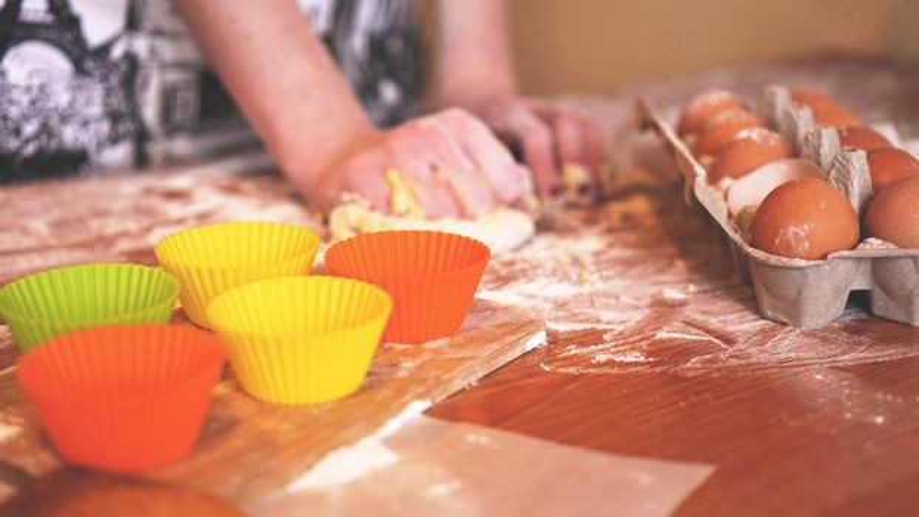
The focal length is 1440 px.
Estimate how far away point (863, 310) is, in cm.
63.2
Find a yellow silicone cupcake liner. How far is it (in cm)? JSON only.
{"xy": [300, 336], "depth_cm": 52.4}
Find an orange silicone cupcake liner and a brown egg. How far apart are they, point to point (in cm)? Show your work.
Orange silicone cupcake liner: at (123, 393), depth ≈ 50.2 cm
Brown egg: at (804, 220), depth ≈ 59.3 cm
Offset in the image plane ≈ 26.7 cm
Depth offset = 59.3 − 50.2 = 9.1 cm
Distance = √(offset in the image plane² + depth offset²) = √(26.7² + 9.1²) = 28.2 cm
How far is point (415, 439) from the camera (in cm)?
53.1
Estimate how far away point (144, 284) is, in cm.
59.2
